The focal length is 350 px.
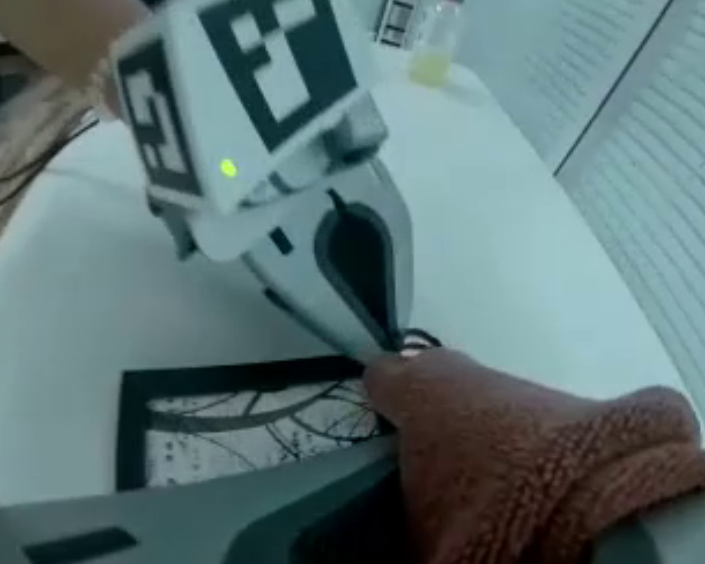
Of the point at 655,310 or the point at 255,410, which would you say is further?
the point at 655,310

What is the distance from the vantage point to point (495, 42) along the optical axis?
62.6 centimetres

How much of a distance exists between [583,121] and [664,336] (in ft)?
1.05

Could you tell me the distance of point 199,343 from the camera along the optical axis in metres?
0.23

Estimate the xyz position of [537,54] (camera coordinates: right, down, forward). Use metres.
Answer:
(0.314, -0.421, 0.498)

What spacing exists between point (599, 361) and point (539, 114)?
1.493 feet

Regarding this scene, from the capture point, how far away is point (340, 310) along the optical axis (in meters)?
0.17

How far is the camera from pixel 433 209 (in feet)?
1.14

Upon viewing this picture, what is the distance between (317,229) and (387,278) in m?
0.05

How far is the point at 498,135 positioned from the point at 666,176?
26.9 cm

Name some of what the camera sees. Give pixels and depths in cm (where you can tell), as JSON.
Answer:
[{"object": "reddish-brown cloth", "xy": [532, 477]}, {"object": "bottle", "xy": [447, 28], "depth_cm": 47.6}]

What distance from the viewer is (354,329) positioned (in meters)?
0.18

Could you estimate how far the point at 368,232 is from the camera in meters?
0.19

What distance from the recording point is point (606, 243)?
0.39 m

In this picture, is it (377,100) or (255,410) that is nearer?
(255,410)

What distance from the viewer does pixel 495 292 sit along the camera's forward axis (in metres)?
0.29

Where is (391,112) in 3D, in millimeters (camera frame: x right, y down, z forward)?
(48, -243, 468)

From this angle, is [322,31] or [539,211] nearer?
[322,31]
